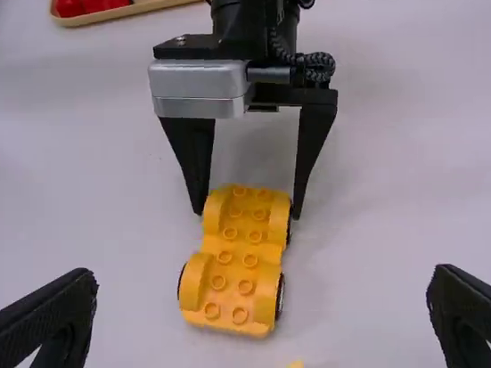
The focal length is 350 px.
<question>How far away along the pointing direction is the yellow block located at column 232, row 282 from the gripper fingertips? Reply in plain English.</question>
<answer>Only counting the approach direction, the yellow block located at column 232, row 282 is forward of the fingertip plane by 80 millimetres.</answer>
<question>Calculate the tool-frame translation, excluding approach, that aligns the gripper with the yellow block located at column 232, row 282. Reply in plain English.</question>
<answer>To line the gripper up with the yellow block located at column 232, row 282 in its own frame, it should move 18 millimetres left and 81 millimetres down.</answer>
